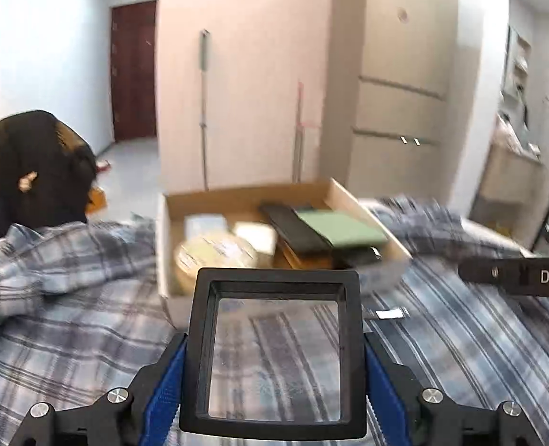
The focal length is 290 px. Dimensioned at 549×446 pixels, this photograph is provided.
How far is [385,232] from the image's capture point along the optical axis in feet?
1.028

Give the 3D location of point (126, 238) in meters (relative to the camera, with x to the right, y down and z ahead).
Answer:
(-0.173, 0.014, 0.313)

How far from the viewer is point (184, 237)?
337mm

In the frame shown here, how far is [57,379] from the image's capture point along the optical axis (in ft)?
0.529

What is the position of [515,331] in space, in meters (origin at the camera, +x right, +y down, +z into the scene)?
(0.275, 0.111, 0.230)

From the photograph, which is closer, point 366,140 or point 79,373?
point 79,373

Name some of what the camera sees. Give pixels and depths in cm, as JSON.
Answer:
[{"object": "plaid shirt", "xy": [37, 320], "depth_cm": 20.7}]

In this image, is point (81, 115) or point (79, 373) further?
point (81, 115)

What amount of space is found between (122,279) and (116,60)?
14.277 feet

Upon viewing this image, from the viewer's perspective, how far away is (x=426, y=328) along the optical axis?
0.790 ft

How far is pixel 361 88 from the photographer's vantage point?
3.736ft

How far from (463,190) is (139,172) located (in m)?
2.774

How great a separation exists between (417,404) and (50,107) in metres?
3.076

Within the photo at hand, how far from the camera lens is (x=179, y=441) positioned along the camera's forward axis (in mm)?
141

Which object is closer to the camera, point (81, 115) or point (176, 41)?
point (176, 41)

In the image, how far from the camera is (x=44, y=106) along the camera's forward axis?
1.875 metres

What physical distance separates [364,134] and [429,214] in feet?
3.080

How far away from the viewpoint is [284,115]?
1601 mm
